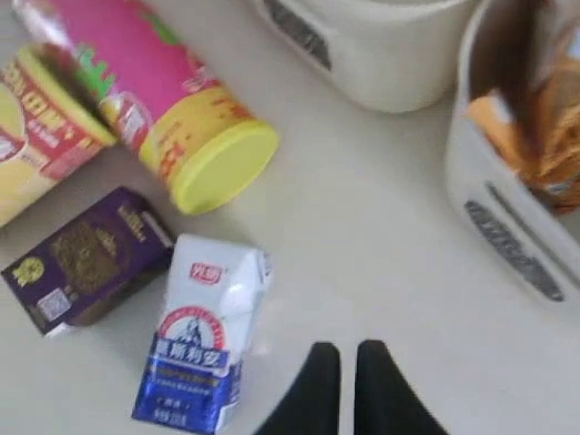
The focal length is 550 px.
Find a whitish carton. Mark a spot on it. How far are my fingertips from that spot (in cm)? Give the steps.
Where the fingertips would meet: at (350, 378), depth ≈ 12.0 cm
Whitish carton: at (201, 330), depth ≈ 28.2 cm
Ahead = object depth − fingertip depth = 28.2 − 12.0 = 16.2 cm
Right of the fingertips ≈ -7.7 cm
Down from the fingertips ≈ 1.8 cm
Total distance = √(ahead² + right² + down²) = √(16.2² + (-7.7)² + 1.8²) = 18.0 cm
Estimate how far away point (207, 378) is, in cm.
27.8
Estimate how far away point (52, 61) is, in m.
0.315
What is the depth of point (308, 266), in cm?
33.6
